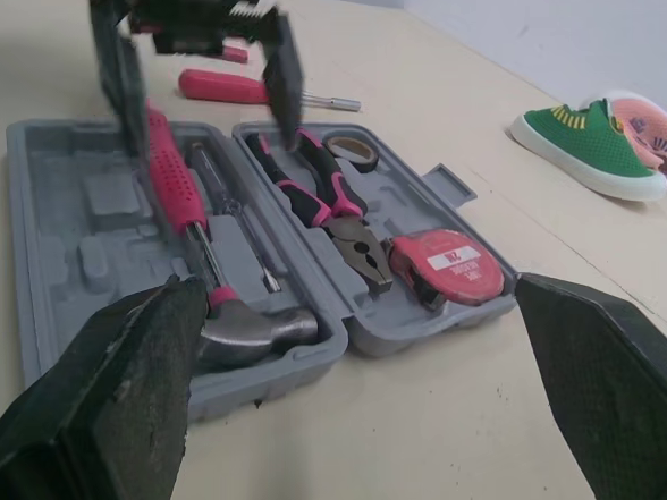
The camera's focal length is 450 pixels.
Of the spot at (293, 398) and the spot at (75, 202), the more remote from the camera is the spot at (75, 202).
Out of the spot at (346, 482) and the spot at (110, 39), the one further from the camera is the spot at (110, 39).
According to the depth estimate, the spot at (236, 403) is 176 mm from the camera.
